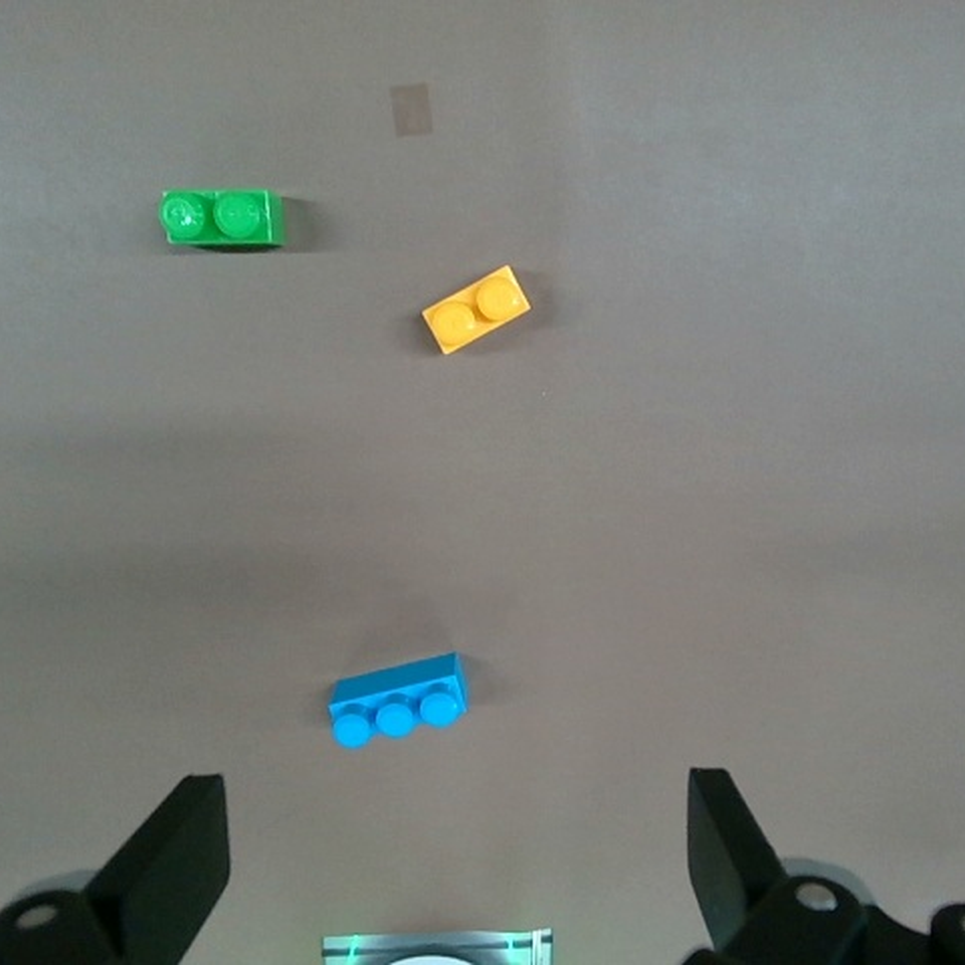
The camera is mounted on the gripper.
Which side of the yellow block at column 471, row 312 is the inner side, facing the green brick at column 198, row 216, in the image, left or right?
left
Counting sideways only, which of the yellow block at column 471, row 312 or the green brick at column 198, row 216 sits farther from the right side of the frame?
the green brick
